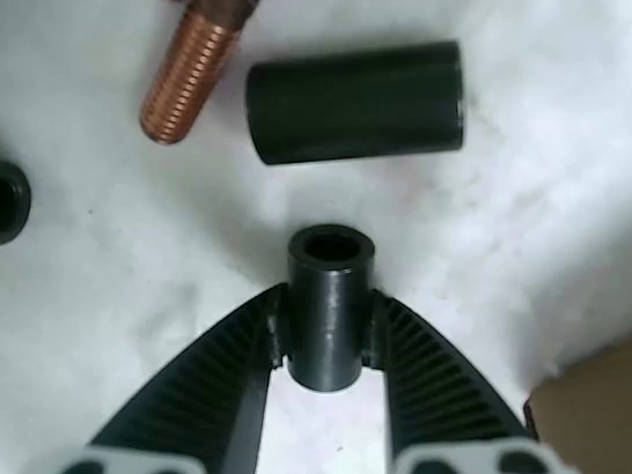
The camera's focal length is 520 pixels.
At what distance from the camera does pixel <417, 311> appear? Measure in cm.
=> Depth: 12.6 centimetres.
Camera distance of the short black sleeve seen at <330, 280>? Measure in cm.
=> 11.0 centimetres, roughly.
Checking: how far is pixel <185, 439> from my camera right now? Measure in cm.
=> Its depth is about 8.6 centimetres.
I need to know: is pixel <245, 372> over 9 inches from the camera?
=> No.
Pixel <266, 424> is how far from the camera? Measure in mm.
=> Estimated at 158 millimetres.
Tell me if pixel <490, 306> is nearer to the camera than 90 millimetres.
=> No.
